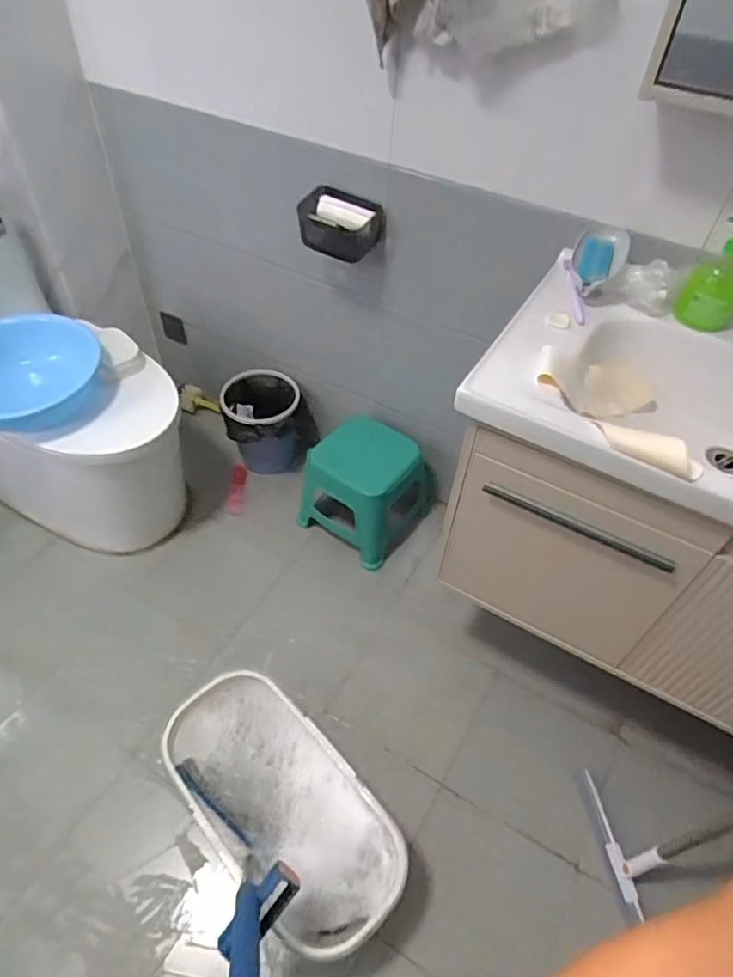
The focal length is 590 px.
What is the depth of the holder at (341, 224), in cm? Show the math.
Opposite edges: (296, 207), (384, 239)
Actual size ≈ 18.7 cm
Apparent size = √((384 − 296)² + (239 − 207)²) = 94 px
Distance = focal length × actual size / apparent size = 590 × 18.7 / 94 = 117.4 cm
